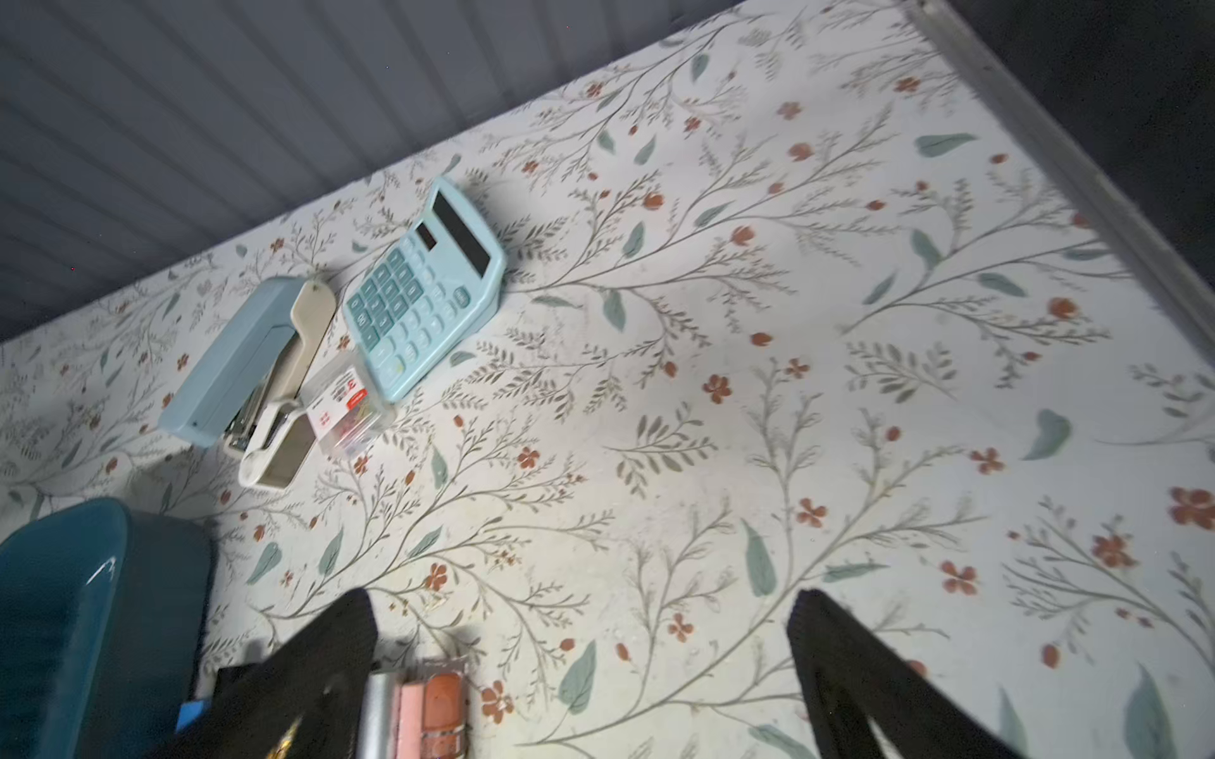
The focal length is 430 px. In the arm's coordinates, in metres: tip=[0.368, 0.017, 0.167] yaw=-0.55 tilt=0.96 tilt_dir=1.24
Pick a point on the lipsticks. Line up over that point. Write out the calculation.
Lipsticks: at (421, 713)
Going straight down, the gripper lands at: (676, 607)
Offset right in the picture ≈ -0.142 m
Offset up in the picture ≈ -0.050 m
Picture right, in the arm's axes = (cos(yaw), sin(yaw)) = (cos(-0.55), sin(-0.55)) = (0.853, -0.523)
Picture up, in the arm's axes = (-sin(yaw), cos(yaw)) = (0.523, 0.853)
Move = offset right · picture right + offset up · picture up = -0.142 · (0.853, -0.523) + (-0.050) · (0.523, 0.853) = (-0.147, 0.032) m
Target = tip + move = (0.368, 0.017) + (-0.147, 0.032) = (0.221, 0.049) m
Distance to move = √((-0.147)² + 0.032²) = 0.150 m
Already lined up (within 0.02 m)? 0.150 ≥ 0.02, so no
